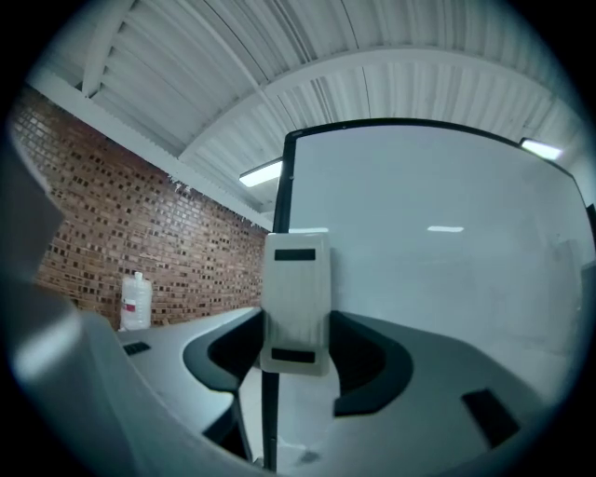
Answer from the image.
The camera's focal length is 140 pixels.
range the spot at pixel (229, 121) to the eraser near (296, 303)	156.5cm.
distance from camera to the spot at pixel (202, 297)	154.6cm.
estimated 3D distance, the spot at pixel (425, 265) to the spot at pixel (298, 340)	13.6cm.
